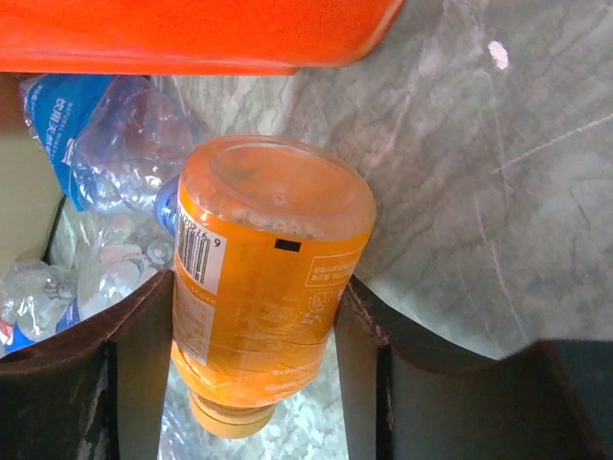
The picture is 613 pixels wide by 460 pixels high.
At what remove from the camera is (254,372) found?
0.128 metres

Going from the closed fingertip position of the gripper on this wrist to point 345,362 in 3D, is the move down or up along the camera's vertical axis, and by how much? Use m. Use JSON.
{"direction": "down", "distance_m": 0.020}

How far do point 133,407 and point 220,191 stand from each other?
5.7 cm

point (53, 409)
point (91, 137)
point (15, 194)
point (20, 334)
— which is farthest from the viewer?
point (20, 334)

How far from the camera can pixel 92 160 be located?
218 millimetres

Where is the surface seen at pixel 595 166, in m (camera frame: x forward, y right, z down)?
(0.107, 0.071, -0.016)

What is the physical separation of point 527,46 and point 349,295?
0.267 feet

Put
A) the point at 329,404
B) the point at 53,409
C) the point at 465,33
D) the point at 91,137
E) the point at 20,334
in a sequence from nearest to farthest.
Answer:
the point at 53,409
the point at 465,33
the point at 329,404
the point at 91,137
the point at 20,334

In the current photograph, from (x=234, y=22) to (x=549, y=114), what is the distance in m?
0.084

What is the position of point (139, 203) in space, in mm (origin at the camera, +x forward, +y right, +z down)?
(195, -81, -13)

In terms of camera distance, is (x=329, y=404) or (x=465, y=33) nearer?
(x=465, y=33)

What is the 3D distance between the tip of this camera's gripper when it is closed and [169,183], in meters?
0.074

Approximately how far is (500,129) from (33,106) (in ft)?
0.866

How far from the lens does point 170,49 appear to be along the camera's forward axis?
0.325 ft

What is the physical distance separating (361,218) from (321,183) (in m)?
0.017

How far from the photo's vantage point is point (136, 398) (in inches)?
3.69

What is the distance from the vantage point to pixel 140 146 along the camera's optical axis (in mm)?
208

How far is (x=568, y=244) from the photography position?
114 mm

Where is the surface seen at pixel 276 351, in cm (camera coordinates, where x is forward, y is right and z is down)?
(12.6, -0.9, 3.7)

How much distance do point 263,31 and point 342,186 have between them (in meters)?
0.048

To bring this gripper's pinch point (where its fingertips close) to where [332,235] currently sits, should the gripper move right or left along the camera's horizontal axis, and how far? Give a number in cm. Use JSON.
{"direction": "right", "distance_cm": 2.3}

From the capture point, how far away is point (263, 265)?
0.109 metres

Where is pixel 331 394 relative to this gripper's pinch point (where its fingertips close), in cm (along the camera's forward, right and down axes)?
(3.6, 2.8, 5.4)

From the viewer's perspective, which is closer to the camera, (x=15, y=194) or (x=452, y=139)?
(x=452, y=139)

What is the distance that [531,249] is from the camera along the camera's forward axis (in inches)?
4.74

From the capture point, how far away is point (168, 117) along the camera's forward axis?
0.219 meters

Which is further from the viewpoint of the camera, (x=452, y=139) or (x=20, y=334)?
(x=20, y=334)
